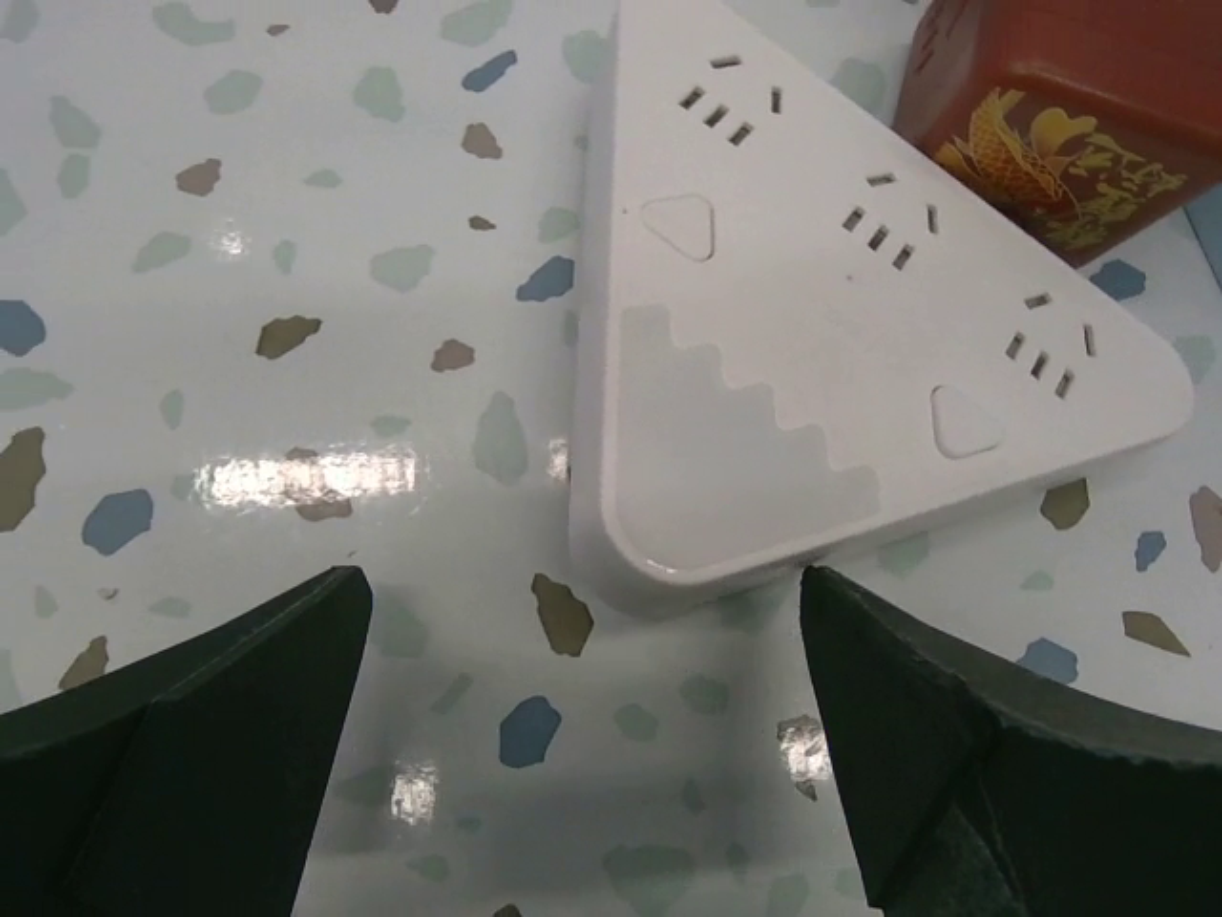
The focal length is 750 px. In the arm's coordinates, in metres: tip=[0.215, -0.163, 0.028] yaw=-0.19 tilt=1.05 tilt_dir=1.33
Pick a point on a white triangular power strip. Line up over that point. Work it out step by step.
White triangular power strip: pixel (829, 352)
Spot straight below the gripper: (582, 587)
Gap right in the image: about 0.046 m
Gap up in the image: about 0.043 m
Image right, in the arm's axes = (cos(yaw), sin(yaw)) = (cos(-0.19), sin(-0.19)) = (0.982, -0.189)
Image up, in the arm's axes = (-sin(yaw), cos(yaw)) = (0.189, 0.982)
Move = gap right * image right + gap up * image up = 0.046 * (0.982, -0.189) + 0.043 * (0.189, 0.982) = (0.053, 0.034) m
Target = tip + move = (0.215, -0.163) + (0.053, 0.034) = (0.268, -0.129) m
Length of the move = sqrt(0.053^2 + 0.034^2) = 0.063 m
Lined up before moving (within 0.02 m)? 0.063 >= 0.02, so no
